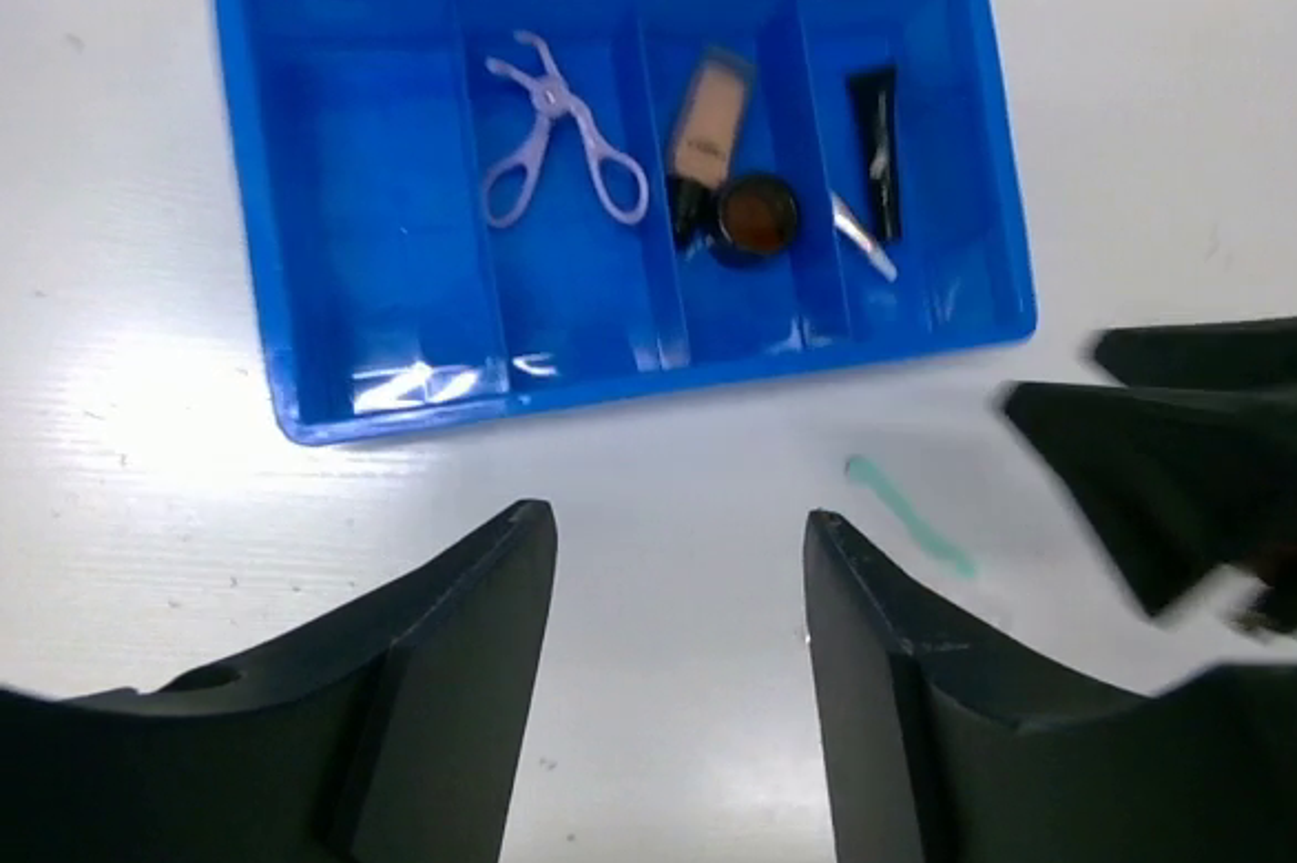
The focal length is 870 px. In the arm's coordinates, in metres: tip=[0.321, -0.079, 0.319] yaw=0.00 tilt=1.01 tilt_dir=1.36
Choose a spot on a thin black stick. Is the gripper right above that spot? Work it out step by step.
Thin black stick: pixel (879, 151)
Spot straight below the gripper: (514, 512)
Gap right in the picture ≈ 0.190 m
Gap up in the picture ≈ 0.199 m
Picture right, in the arm's axes = (cos(yaw), sin(yaw)) = (cos(0.00), sin(0.00)) = (1.000, 0.000)
Picture up, in the arm's axes = (-sin(yaw), cos(yaw)) = (0.000, 1.000)
Move = gap right · picture right + gap up · picture up = 0.190 · (1.000, 0.000) + 0.199 · (0.000, 1.000) = (0.190, 0.199) m
New position = tip + move = (0.321, -0.079) + (0.190, 0.199) = (0.511, 0.120) m
Length of the move = √(0.190² + 0.199²) = 0.275 m
Lined up (within 0.02 m)? 0.275 ≥ 0.02, so no
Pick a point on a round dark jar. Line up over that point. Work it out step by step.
Round dark jar: pixel (758, 220)
Spot straight below the gripper: (514, 512)
Gap right in the picture ≈ 0.113 m
Gap up in the picture ≈ 0.148 m
Picture right, in the arm's axes = (cos(yaw), sin(yaw)) = (cos(0.00), sin(0.00)) = (1.000, 0.000)
Picture up, in the arm's axes = (-sin(yaw), cos(yaw)) = (0.000, 1.000)
Move = gap right · picture right + gap up · picture up = 0.113 · (1.000, 0.000) + 0.148 · (0.000, 1.000) = (0.113, 0.148) m
New position = tip + move = (0.321, -0.079) + (0.113, 0.148) = (0.434, 0.069) m
Length of the move = √(0.113² + 0.148²) = 0.186 m
Already lined up (within 0.02 m)? 0.186 ≥ 0.02, so no
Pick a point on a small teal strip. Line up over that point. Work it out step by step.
Small teal strip: pixel (908, 514)
Spot straight below the gripper: (514, 512)
Gap right in the picture ≈ 0.220 m
Gap up in the picture ≈ 0.000 m
Picture right, in the arm's axes = (cos(yaw), sin(yaw)) = (cos(0.00), sin(0.00)) = (1.000, 0.000)
Picture up, in the arm's axes = (-sin(yaw), cos(yaw)) = (0.000, 1.000)
Move = gap right · picture right + gap up · picture up = 0.220 · (1.000, 0.000) + 0.000 · (0.000, 1.000) = (0.220, 0.000) m
New position = tip + move = (0.321, -0.079) + (0.220, 0.000) = (0.541, -0.079) m
Length of the move = √(0.220² + 0.000²) = 0.220 m
Already lined up (within 0.02 m)? 0.220 ≥ 0.02, so no
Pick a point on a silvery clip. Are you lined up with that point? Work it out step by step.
Silvery clip: pixel (864, 233)
Spot straight below the gripper: (514, 512)
Gap right in the picture ≈ 0.183 m
Gap up in the picture ≈ 0.154 m
Picture right, in the arm's axes = (cos(yaw), sin(yaw)) = (cos(0.00), sin(0.00)) = (1.000, 0.000)
Picture up, in the arm's axes = (-sin(yaw), cos(yaw)) = (0.000, 1.000)
Move = gap right · picture right + gap up · picture up = 0.183 · (1.000, 0.000) + 0.154 · (0.000, 1.000) = (0.183, 0.154) m
New position = tip + move = (0.321, -0.079) + (0.183, 0.154) = (0.504, 0.075) m
Length of the move = √(0.183² + 0.154²) = 0.239 m
Lined up (within 0.02 m)? 0.239 ≥ 0.02, so no
